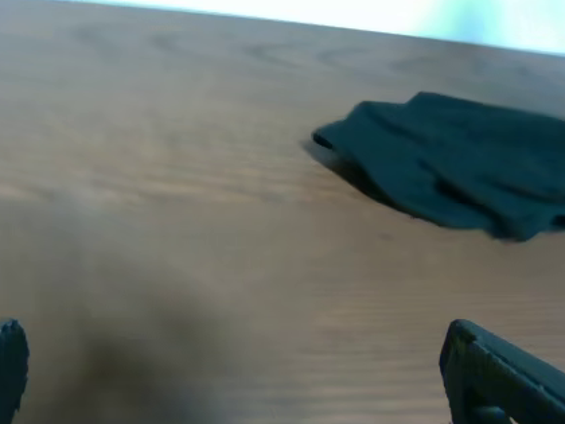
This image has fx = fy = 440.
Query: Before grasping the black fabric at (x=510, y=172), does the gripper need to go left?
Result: nope
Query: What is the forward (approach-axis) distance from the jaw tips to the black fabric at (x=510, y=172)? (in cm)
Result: 26.9cm
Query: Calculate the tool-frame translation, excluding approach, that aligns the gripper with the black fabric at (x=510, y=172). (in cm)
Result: right by 24.2cm / down by 8.0cm
